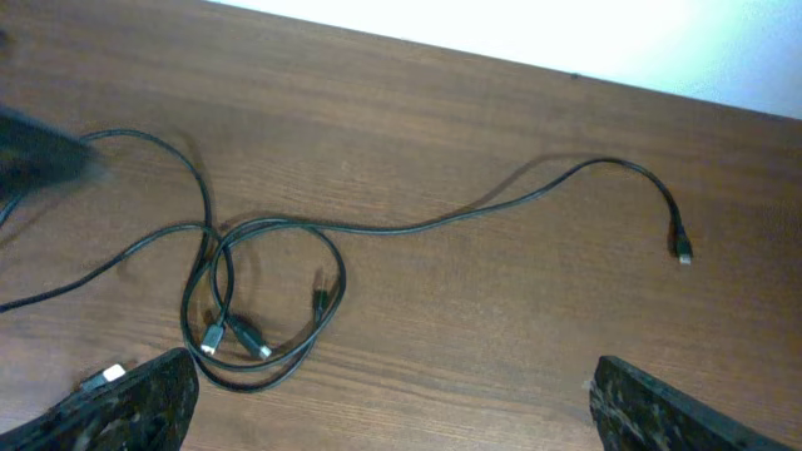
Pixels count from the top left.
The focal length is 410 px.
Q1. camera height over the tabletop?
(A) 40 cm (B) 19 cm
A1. A

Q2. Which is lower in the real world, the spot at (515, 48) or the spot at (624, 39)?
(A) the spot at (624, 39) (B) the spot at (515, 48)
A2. B

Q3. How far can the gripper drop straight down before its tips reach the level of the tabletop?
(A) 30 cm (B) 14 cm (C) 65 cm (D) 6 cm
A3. A

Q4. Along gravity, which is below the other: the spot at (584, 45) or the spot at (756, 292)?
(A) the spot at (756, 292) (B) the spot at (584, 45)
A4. A

